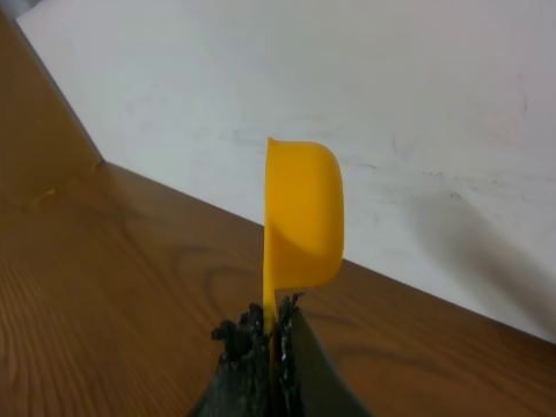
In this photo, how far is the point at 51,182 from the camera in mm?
863

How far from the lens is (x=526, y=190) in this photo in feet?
0.801

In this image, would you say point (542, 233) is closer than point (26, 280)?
Yes

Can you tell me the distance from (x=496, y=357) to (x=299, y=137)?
9.83 inches

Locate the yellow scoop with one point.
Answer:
(302, 214)

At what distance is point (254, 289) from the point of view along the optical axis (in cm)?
44.2

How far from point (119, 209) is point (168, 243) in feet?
0.640

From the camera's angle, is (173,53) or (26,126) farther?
(26,126)

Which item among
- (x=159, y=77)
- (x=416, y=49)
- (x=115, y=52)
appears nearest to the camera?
(x=416, y=49)

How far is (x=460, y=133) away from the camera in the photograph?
0.822 ft

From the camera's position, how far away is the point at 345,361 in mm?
340

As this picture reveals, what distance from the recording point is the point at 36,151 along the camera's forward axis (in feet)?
2.715

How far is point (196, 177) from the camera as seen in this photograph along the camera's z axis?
59.4 centimetres

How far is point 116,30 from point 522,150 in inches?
19.12

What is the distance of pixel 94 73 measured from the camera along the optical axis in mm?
631

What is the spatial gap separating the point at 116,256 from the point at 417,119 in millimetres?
491

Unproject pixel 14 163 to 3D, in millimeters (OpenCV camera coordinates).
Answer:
(-587, -99, 804)

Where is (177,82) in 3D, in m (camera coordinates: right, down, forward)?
(-0.124, -0.155, 0.456)
